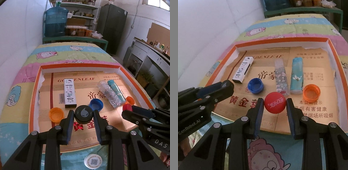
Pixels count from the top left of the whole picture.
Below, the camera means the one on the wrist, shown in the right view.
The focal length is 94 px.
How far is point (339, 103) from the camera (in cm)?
12.8
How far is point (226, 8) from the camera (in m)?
0.345
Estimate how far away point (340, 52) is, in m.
0.212
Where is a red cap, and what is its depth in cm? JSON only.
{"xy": [275, 104], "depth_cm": 11.3}
